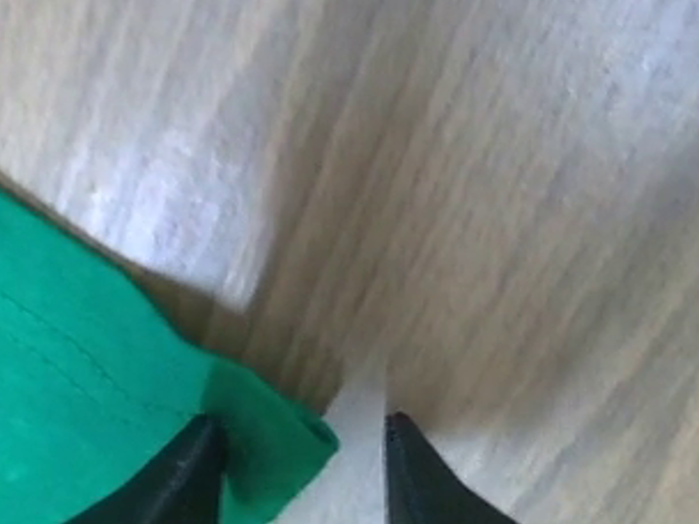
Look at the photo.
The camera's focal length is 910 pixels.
Operator: What is the distance between point [635, 157] and point [484, 26], measured point to point? Answer in millimetres. No need to be exact.
Robot: The direct distance between point [635, 157] and point [484, 26] works out to 29 mm.
Operator: Please verify whether the lens is less than 60 mm from point [350, 24].
Robot: No
Operator: Give me the depth of point [484, 26]. Answer in millimetres. No need to be exact.
Robot: The distance from the camera to point [484, 26] is 127 mm.
Operator: Depth estimate for point [35, 286], please. Answer in millimetres. No need to be exact.
Robot: The range from the camera to point [35, 286] is 143 mm.
